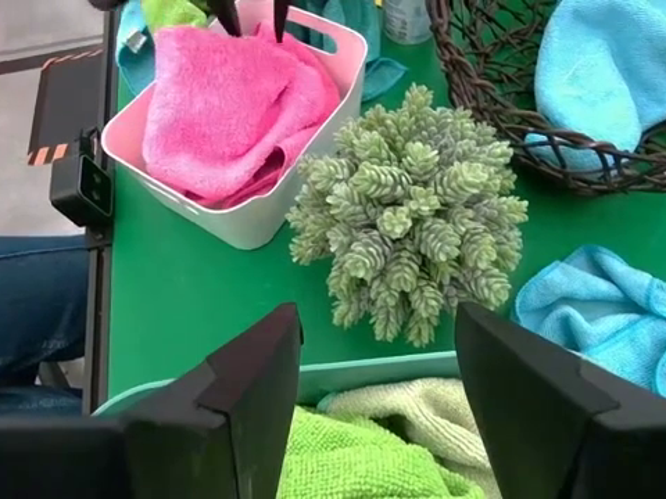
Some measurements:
Which is farther out, the point at (237, 363) or the point at (537, 146)? The point at (537, 146), it's more distant.
How far away does the white tub at pixel (217, 208) sit from the point where this was shot? Maybe 33 cm.
Compute the depth of the point at (261, 211) in camera coordinates. I'd estimate 34 cm.
What depth does the camera see the point at (70, 93) at? 166 cm or so.
How far off is the point at (430, 250) from whoever took this picture? It's 23 cm away.
From the viewpoint of this shot, is the point at (333, 211) under 10 cm away? nope
Please report the distance between the lens and the point at (142, 465). About 4 cm.
